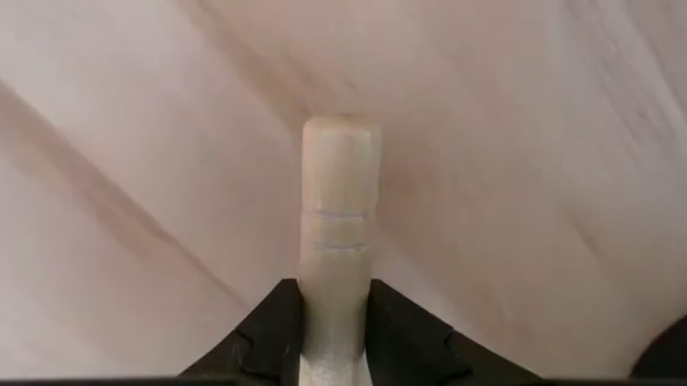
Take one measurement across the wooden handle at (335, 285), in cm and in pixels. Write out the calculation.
Real span: about 1.6 cm
Edges: (298, 284), (368, 286)
Apparent span = sqrt((368 - 298)^2 + (286 - 284)^2) = 70 px
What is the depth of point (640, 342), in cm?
15.0
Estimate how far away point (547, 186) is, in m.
0.130
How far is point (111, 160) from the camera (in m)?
0.114
